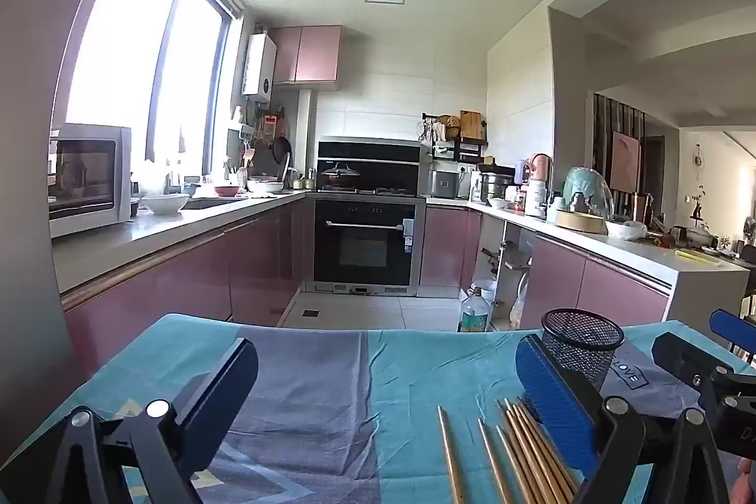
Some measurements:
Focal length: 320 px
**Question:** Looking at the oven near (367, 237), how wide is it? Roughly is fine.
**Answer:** About 78 centimetres.

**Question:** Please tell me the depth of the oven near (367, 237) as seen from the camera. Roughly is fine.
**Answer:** About 233 centimetres.

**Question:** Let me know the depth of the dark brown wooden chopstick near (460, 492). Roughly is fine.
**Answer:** About 17 centimetres.

